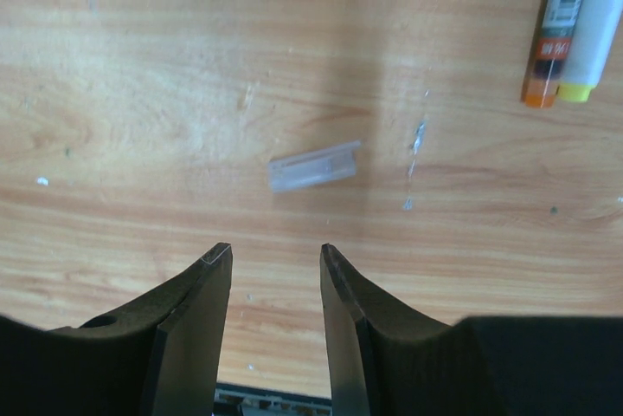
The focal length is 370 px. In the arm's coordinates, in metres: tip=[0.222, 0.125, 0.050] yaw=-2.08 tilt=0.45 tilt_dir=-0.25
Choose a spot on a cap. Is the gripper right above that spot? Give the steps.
Cap: at (573, 93)
Where the gripper would land: (289, 211)
Gap right in the image ≈ 0.108 m
Gap up in the image ≈ 0.060 m
Image right, in the arm's axes = (cos(yaw), sin(yaw)) = (cos(-2.08), sin(-2.08)) = (-0.487, -0.873)
Image up, in the arm's axes = (-sin(yaw), cos(yaw)) = (0.873, -0.487)
Move = gap right * image right + gap up * image up = 0.108 * (-0.487, -0.873) + 0.060 * (0.873, -0.487) = (0.000, -0.124) m
Goal = tip + move = (0.222, 0.125) + (0.000, -0.124) = (0.222, 0.001) m
Distance to move = sqrt(0.000^2 + (-0.124)^2) = 0.124 m
Lined up (within 0.02 m)? 0.124 >= 0.02, so no
